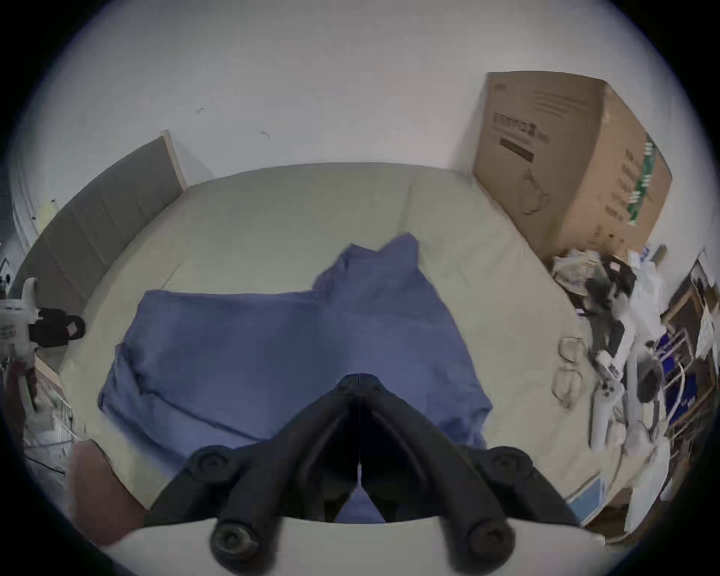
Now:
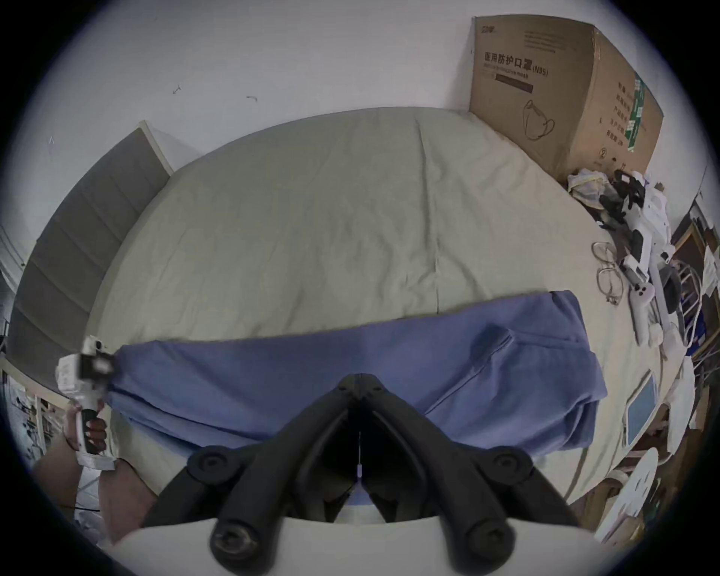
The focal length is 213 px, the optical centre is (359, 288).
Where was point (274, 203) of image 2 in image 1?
[253, 262]
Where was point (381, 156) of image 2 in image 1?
[361, 226]
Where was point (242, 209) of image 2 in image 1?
[226, 259]
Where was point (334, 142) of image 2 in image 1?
[325, 201]
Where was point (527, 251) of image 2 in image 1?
[471, 351]
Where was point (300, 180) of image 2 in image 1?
[281, 241]
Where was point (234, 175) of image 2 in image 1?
[231, 216]
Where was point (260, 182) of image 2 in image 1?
[249, 233]
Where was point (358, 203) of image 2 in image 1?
[320, 280]
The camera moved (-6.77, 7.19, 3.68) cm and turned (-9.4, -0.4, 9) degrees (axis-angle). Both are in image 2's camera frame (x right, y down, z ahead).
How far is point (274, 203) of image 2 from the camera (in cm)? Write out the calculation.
Match in image 1: (253, 262)
Lens distortion: too large to triangulate
Estimated depth ≈ 34.5 cm
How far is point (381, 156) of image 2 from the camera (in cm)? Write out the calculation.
Match in image 1: (361, 226)
Lens distortion: too large to triangulate
Estimated depth ≈ 39.6 cm
